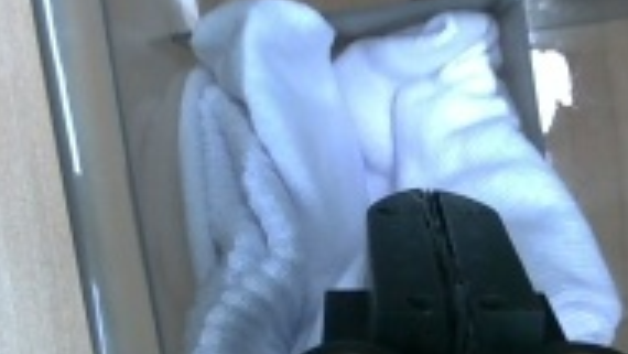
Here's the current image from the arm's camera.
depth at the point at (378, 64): 118mm.
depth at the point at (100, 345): 94mm.
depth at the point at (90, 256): 93mm.
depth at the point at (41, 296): 177mm.
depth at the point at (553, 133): 168mm.
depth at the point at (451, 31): 113mm.
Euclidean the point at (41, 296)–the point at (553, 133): 129mm.
